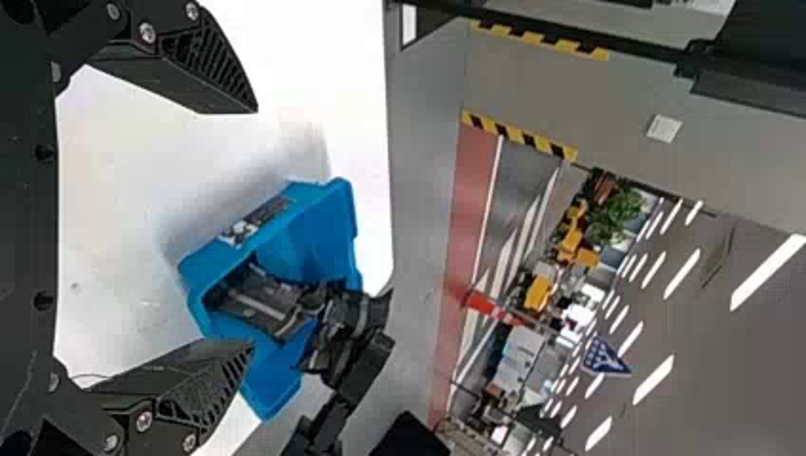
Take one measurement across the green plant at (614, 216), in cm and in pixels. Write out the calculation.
Physical size: about 74.5 cm
Opposite edges: (597, 207), (625, 223)
Size in pixels = sqrt((625 - 597)^2 + (223 - 207)^2) = 32 px
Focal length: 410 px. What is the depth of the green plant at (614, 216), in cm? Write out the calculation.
Depth = focal length * physical size / size in pixels = 410 * 74.5 / 32 = 954.5 cm
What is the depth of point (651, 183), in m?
2.294
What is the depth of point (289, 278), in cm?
61.4
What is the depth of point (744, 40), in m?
1.185
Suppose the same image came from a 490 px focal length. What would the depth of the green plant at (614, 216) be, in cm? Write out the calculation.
Depth = focal length * physical size / size in pixels = 490 * 74.5 / 32 = 1140.8 cm
